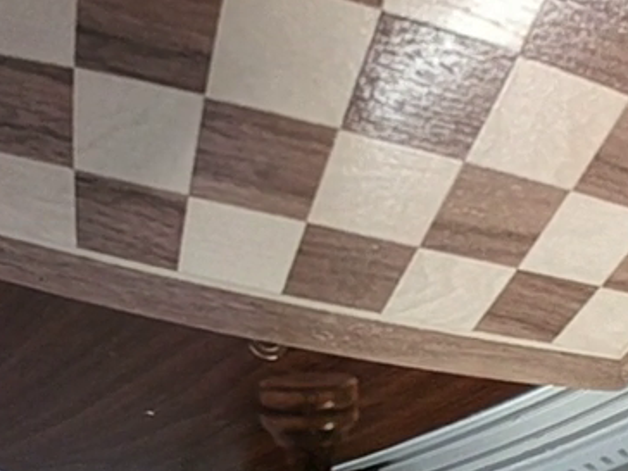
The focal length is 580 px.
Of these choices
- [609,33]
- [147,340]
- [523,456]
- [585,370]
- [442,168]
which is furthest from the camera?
[523,456]

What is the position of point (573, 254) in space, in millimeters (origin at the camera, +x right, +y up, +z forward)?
(73, -6, 152)

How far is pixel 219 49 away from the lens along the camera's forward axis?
11.4 cm

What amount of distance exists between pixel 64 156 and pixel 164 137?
0.093 feet

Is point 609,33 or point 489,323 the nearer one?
point 609,33

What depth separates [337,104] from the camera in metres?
0.123

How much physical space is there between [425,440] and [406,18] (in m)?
0.233

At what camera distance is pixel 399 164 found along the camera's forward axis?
0.438ft

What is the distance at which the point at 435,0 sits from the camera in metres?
0.105

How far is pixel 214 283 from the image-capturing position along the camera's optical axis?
0.166 metres

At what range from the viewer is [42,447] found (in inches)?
12.86

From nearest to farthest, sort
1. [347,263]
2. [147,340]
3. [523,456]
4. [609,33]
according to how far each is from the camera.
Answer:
[609,33] < [347,263] < [147,340] < [523,456]

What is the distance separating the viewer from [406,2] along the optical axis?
0.105m

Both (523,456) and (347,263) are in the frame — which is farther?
(523,456)

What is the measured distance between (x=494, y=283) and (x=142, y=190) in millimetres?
100

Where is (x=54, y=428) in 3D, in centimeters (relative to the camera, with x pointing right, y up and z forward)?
(-15.0, -11.3, 30.2)

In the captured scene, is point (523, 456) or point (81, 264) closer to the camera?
point (81, 264)

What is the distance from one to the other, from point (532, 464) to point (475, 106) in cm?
25.4

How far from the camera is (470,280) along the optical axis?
0.161 m

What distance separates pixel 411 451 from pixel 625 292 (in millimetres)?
165

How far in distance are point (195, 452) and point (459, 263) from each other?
0.216 metres

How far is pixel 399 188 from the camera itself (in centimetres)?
13.9

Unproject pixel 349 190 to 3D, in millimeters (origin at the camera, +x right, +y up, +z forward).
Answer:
(9, 11, 139)
